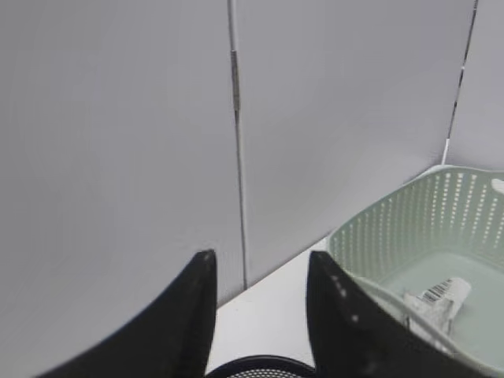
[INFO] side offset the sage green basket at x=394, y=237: 13.4 centimeters to the right
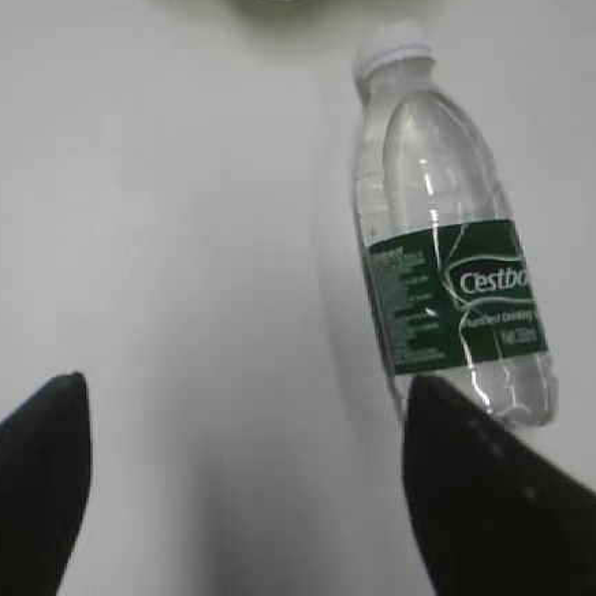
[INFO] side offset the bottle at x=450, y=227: 8.0 centimeters to the right
